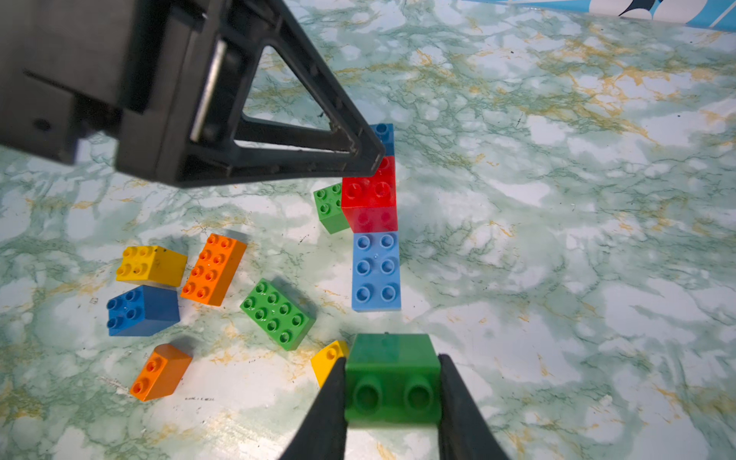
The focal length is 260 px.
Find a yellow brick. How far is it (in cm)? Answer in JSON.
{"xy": [151, 265], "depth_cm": 23.8}
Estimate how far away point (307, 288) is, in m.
0.260
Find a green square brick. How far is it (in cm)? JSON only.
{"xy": [328, 195], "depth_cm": 25.3}
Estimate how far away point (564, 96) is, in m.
0.331
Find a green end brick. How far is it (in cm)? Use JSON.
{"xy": [285, 321], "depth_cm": 23.1}
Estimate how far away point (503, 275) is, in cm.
25.5
